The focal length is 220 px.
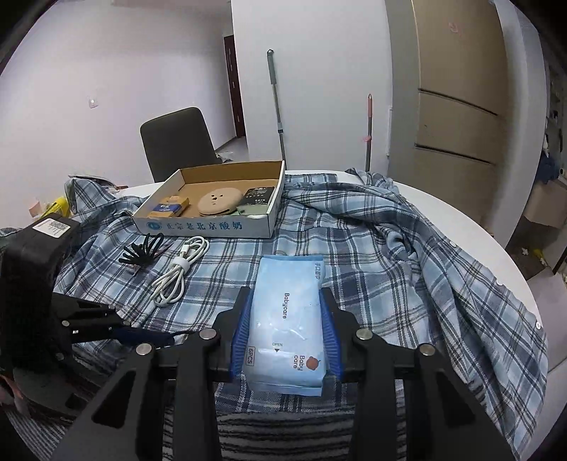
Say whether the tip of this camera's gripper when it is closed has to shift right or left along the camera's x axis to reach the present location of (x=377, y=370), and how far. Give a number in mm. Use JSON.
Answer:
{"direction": "right", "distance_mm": 31}

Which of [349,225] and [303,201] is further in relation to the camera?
[303,201]

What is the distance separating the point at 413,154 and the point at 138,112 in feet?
7.916

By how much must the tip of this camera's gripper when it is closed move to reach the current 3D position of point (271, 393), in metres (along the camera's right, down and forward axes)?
(-0.009, 0.086, 0.009)

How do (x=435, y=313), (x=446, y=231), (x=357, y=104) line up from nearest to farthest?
(x=435, y=313) → (x=446, y=231) → (x=357, y=104)

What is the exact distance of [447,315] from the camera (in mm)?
148

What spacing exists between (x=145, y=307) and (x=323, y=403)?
0.696 feet

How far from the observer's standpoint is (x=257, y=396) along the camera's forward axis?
0.138 m

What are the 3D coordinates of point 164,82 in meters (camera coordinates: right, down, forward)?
(-1.407, -1.849, 1.844)

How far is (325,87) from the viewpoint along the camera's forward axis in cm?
107.3

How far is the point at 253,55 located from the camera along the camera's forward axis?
1002 mm

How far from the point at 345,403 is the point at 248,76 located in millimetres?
1529

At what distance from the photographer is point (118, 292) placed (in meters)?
0.232

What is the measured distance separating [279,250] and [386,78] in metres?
1.329

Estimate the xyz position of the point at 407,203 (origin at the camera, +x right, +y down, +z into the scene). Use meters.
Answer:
(0.192, -0.052, 0.291)

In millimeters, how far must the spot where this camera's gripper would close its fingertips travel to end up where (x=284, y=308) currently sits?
20

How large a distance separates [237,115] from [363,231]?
428.7 cm

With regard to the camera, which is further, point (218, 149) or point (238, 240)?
point (218, 149)

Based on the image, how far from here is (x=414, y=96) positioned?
0.661 meters

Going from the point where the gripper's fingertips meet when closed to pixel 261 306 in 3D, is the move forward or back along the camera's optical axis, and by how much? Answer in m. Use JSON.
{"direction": "back", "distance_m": 0.019}

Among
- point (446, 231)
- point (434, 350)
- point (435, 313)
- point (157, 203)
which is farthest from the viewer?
point (157, 203)

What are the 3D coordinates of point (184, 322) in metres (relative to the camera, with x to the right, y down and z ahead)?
(-0.103, 0.089, 0.199)

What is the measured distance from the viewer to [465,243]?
25.3cm

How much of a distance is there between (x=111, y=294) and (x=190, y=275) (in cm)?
13.0

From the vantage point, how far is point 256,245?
29.1cm

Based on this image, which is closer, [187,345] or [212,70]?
[187,345]

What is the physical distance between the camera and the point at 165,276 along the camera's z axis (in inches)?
9.23
